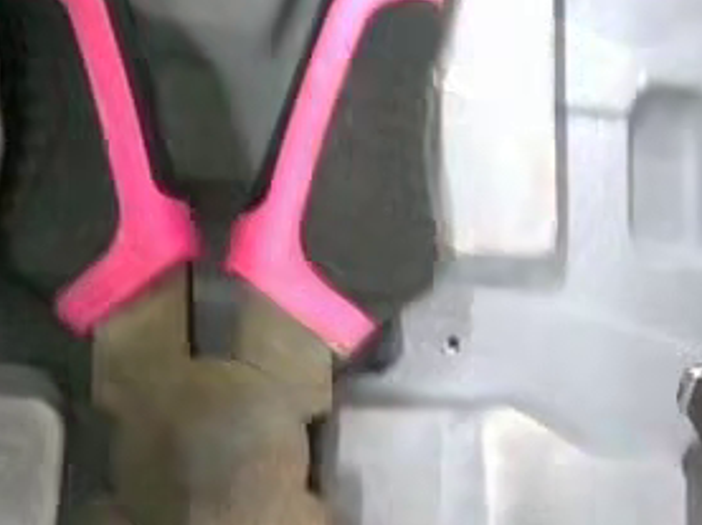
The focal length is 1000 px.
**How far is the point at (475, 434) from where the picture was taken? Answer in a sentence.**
The camera depth at the point at (475, 434) is 0.123m.

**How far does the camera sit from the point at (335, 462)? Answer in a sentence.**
The point at (335, 462) lies at roughly 0.117m from the camera.

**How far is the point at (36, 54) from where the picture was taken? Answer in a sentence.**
The point at (36, 54) sits 0.107m from the camera.

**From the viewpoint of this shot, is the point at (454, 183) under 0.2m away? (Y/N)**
Y.

